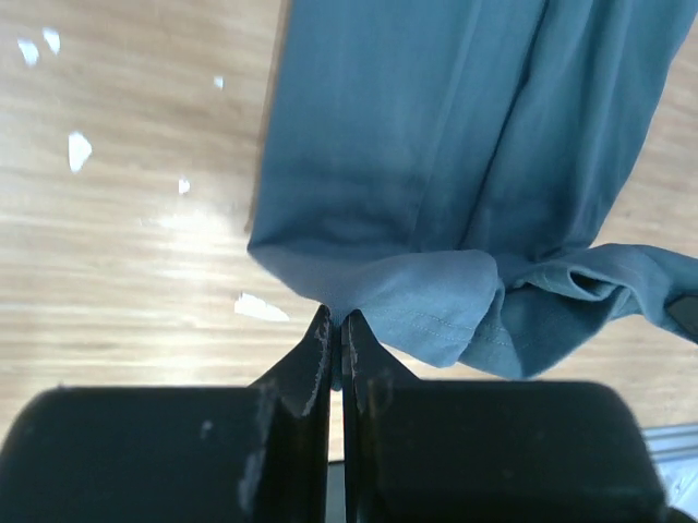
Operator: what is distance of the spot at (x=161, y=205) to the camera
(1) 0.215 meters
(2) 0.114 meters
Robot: (1) 0.215 meters
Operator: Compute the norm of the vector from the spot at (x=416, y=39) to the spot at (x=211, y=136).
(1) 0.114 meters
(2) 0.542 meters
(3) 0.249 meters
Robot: (1) 0.114 meters
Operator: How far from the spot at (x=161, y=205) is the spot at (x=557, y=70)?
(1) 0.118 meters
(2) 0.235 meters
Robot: (2) 0.235 meters
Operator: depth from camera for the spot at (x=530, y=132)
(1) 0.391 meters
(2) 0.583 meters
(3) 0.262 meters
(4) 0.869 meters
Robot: (3) 0.262 meters
